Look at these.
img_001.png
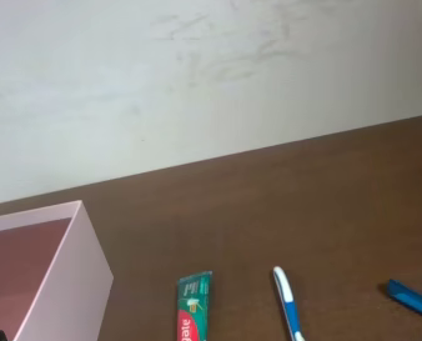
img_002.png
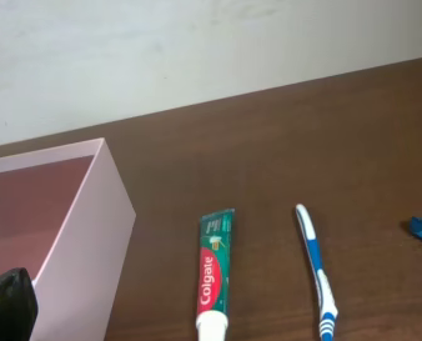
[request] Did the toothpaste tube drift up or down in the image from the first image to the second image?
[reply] Up.
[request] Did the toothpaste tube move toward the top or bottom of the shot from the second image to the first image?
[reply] Bottom.
